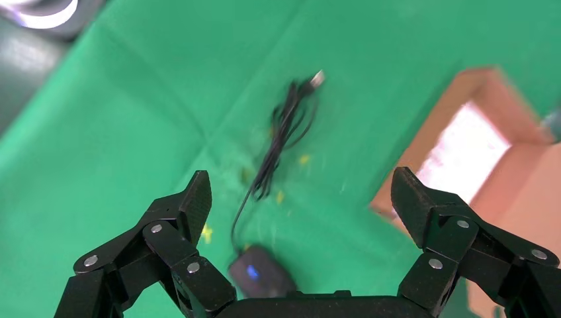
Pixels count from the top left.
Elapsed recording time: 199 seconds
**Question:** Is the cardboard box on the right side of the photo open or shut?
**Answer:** Open

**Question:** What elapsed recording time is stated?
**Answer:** The stated elapsed recording time is 199 seconds.

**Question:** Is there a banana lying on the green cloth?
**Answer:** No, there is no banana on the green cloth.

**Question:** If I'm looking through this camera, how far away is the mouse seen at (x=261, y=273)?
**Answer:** 0.372 m

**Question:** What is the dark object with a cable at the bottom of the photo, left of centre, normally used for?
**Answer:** Controlling a computer cursor

